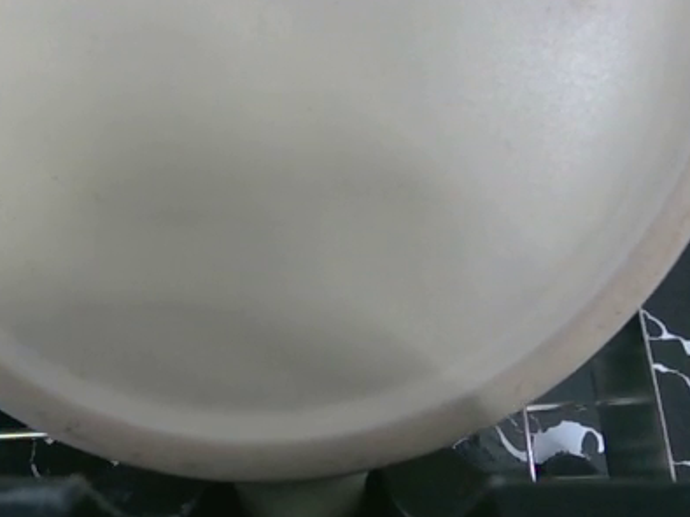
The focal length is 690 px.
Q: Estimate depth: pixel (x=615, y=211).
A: Approximately 8.1 centimetres
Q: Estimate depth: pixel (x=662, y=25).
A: Approximately 8.2 centimetres
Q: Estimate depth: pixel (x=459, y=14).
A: Approximately 8.5 centimetres
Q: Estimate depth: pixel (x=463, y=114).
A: Approximately 8.4 centimetres
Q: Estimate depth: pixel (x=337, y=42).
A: Approximately 8.5 centimetres
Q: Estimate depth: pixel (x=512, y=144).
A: Approximately 8.4 centimetres
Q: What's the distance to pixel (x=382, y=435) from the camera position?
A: Approximately 7.7 centimetres
